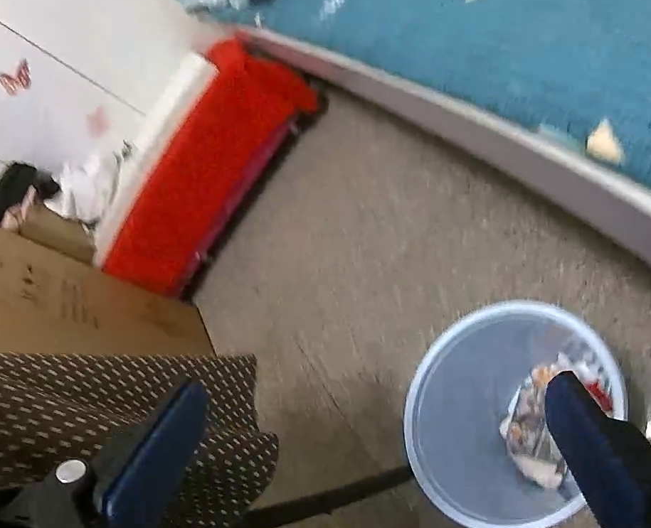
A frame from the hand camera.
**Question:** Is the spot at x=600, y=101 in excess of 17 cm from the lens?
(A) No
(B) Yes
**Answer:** B

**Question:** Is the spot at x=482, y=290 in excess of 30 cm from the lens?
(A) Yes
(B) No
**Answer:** A

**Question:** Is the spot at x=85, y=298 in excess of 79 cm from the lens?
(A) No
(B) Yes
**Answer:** B

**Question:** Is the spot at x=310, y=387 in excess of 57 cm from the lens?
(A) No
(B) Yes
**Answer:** B

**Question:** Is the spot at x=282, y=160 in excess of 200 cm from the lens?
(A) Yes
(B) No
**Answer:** B

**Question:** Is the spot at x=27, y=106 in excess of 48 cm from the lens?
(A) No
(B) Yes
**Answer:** B

